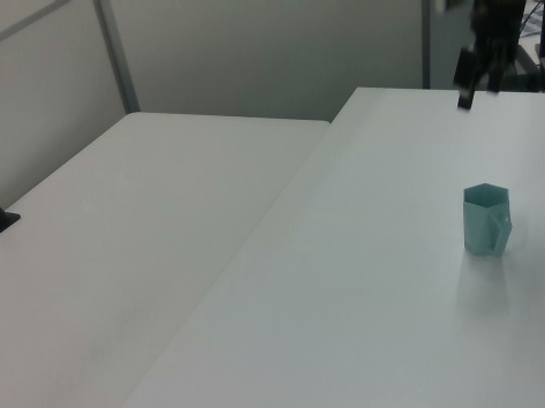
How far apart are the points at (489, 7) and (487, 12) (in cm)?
1.2
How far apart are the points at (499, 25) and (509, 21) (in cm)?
1.6
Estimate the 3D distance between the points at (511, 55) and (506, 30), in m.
0.11
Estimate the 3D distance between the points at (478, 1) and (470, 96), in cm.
13.7
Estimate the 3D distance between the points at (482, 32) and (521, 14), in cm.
6.1
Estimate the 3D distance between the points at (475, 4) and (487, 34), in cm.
4.9
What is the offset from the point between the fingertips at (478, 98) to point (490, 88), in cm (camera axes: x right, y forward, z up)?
2.5, 2.6, 2.4
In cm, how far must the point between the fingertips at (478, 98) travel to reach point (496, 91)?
4.4
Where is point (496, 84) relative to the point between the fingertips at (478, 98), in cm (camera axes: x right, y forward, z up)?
3.2, 1.7, 2.7
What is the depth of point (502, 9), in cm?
101.6
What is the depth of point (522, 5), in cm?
102.6
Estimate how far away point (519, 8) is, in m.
1.02
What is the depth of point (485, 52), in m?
1.06
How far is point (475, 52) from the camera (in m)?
1.03
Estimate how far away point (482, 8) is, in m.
1.03
